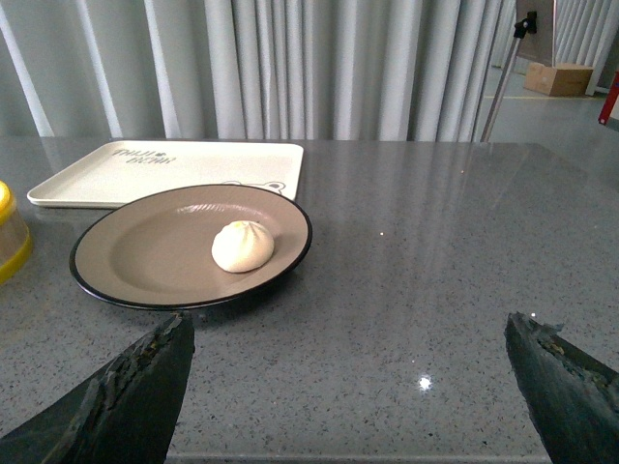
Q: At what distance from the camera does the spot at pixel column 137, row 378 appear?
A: Somewhere near 0.073 metres.
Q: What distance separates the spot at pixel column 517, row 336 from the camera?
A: I'd say 0.095 metres.
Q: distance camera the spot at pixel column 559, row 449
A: 0.081 metres.
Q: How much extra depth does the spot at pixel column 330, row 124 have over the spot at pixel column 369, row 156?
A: Roughly 0.114 metres farther from the camera.
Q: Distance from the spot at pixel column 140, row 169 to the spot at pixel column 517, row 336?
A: It comes to 0.656 metres.
